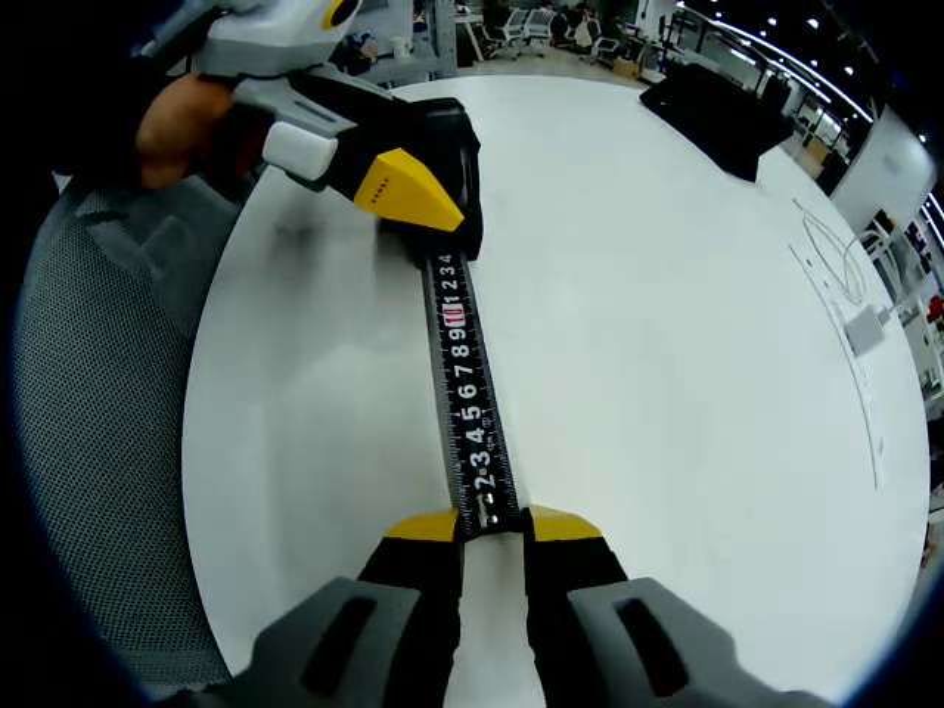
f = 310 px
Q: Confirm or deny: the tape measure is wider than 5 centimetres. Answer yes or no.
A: no
